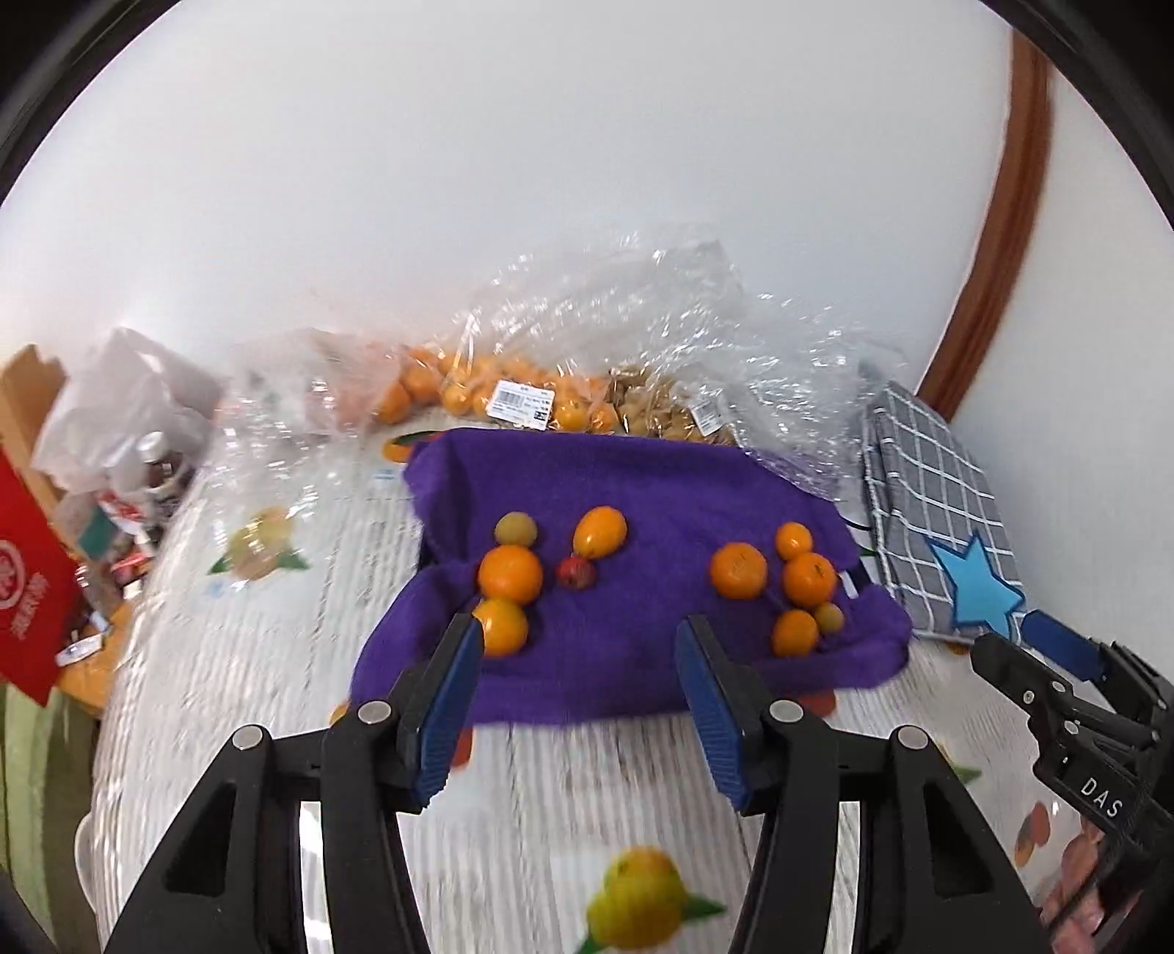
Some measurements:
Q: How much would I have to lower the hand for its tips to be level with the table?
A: 5.4 inches
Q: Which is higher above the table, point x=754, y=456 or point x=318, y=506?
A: point x=754, y=456
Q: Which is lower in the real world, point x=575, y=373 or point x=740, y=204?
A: point x=575, y=373
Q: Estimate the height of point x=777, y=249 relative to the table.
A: 7.4 inches
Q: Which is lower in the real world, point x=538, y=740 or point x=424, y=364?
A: point x=538, y=740
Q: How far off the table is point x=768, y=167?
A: 11.1 inches
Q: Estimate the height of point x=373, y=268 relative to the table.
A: 4.6 inches
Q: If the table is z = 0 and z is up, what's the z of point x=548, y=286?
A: 4.5 inches
